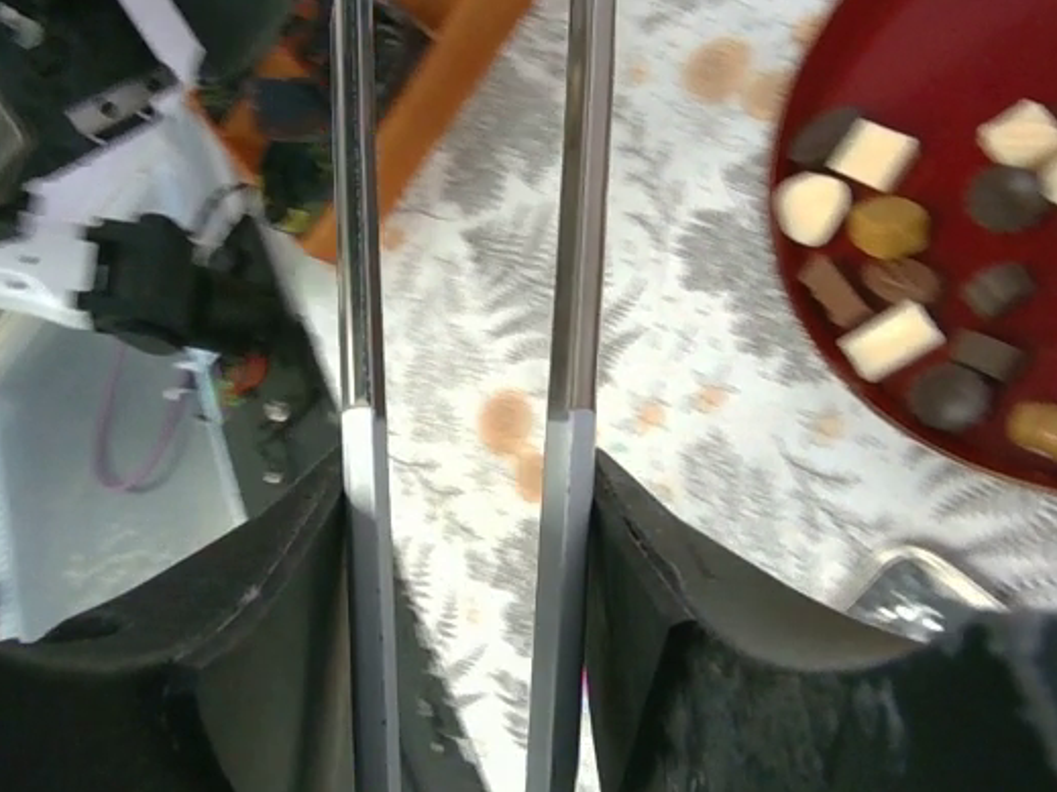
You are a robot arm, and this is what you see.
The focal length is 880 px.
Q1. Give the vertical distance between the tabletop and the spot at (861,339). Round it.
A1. ~2 cm

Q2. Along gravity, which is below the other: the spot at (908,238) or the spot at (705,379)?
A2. the spot at (705,379)

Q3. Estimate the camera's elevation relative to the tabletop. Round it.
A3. ~43 cm

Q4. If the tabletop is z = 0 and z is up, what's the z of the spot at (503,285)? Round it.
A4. ~0 cm

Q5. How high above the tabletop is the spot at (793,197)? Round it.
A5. ~2 cm

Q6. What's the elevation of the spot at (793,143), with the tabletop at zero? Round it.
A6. ~2 cm

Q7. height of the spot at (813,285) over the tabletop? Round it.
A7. ~2 cm

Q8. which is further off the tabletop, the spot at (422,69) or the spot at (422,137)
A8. the spot at (422,69)

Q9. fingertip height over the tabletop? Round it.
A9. ~31 cm

